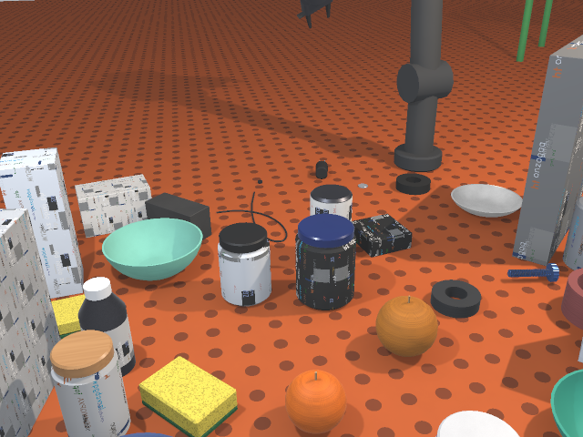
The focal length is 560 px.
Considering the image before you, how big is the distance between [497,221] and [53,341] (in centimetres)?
77.6

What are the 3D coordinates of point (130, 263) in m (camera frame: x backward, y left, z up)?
(-0.922, 0.261, -0.073)

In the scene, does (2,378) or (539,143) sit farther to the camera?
(539,143)

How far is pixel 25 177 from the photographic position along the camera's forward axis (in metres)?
0.761

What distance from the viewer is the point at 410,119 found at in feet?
4.088

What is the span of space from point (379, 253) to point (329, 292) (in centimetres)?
18.4

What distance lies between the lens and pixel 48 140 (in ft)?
4.904

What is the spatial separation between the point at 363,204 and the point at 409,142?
23.8 cm

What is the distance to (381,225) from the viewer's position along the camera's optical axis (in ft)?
3.199

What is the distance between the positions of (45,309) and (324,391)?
1.111 ft

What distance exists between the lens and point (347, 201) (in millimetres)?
865

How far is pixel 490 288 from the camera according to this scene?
85.3cm

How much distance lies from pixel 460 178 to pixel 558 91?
443 millimetres

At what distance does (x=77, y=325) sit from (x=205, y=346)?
0.177m

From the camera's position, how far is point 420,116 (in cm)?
122.8

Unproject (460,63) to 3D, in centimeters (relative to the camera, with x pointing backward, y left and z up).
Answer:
(-228.3, -68.8, 63.2)

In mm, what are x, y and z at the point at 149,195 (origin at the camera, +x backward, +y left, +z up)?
(-1030, 257, 42)

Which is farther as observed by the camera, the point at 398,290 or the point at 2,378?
the point at 398,290

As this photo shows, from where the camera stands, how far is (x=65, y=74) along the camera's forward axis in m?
2.192

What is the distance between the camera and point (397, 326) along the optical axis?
0.684 meters
